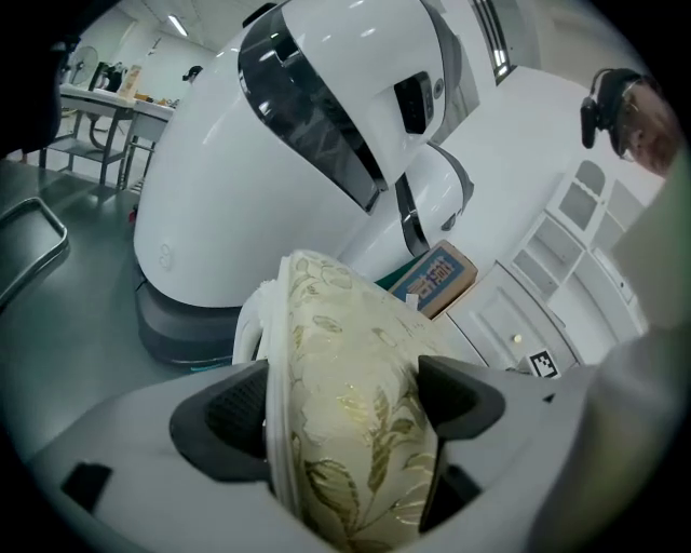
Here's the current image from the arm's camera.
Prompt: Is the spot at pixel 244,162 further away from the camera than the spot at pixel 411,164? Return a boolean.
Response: False

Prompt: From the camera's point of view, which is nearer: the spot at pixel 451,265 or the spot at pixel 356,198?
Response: spot at pixel 356,198

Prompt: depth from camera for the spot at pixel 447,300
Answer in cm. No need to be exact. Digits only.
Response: 46

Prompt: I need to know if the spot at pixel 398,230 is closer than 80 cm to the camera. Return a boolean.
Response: True

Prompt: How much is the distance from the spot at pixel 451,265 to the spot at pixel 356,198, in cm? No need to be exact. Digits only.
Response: 36

